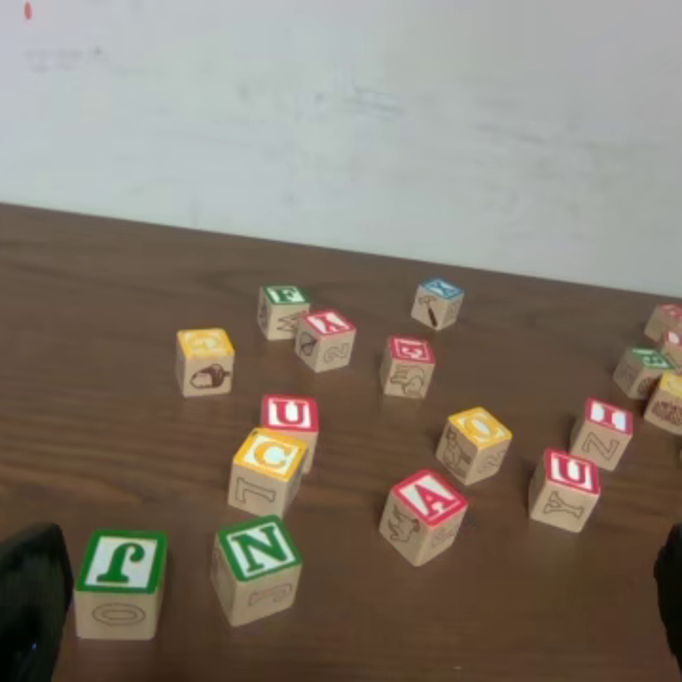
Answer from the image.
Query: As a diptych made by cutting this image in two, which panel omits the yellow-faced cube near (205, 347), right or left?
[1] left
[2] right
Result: [2]
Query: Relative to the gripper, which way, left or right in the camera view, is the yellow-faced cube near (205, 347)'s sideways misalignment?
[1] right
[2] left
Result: [2]
